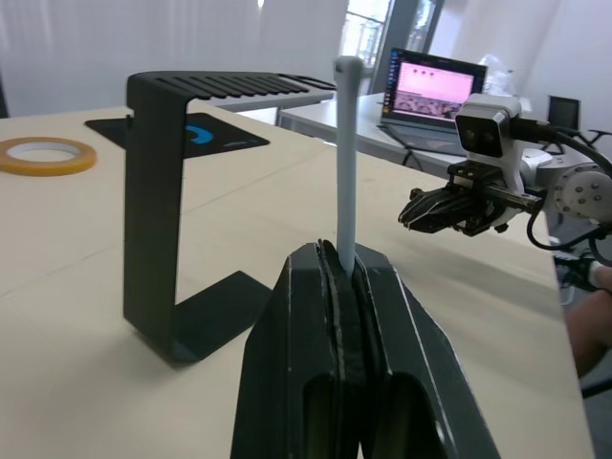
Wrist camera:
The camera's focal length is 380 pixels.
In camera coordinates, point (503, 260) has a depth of 18.0 inches.
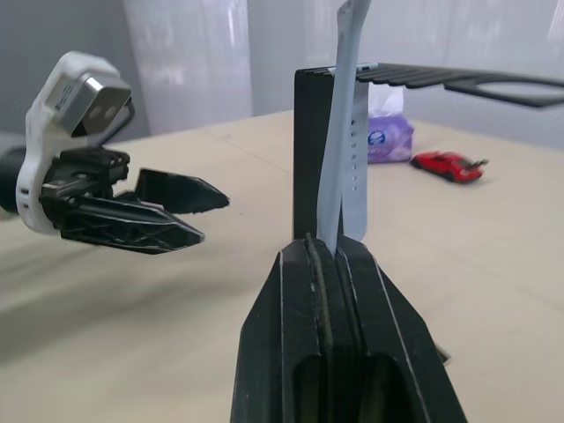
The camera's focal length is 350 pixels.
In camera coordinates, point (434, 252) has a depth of 12.9 inches.
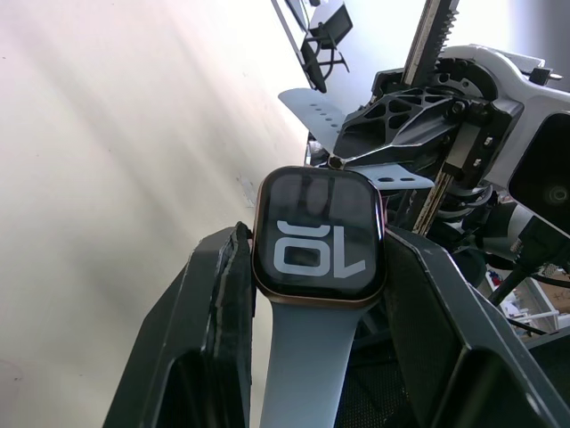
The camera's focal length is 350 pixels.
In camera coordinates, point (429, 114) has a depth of 5.2 inches.
